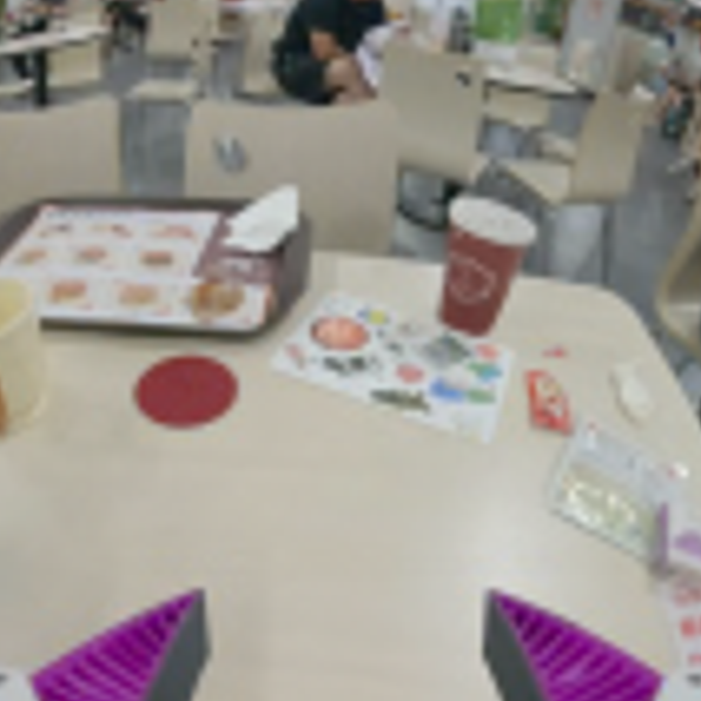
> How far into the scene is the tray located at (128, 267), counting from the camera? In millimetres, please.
Maybe 618mm.
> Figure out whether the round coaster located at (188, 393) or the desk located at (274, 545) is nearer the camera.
That's the desk.
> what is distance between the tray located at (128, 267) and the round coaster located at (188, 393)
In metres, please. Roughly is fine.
About 0.22m, straight-line.
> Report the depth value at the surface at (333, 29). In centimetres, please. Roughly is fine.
It's 216cm away.
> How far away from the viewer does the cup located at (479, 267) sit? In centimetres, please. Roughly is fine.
I'd say 55cm.
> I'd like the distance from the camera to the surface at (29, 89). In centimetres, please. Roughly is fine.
284cm from the camera.
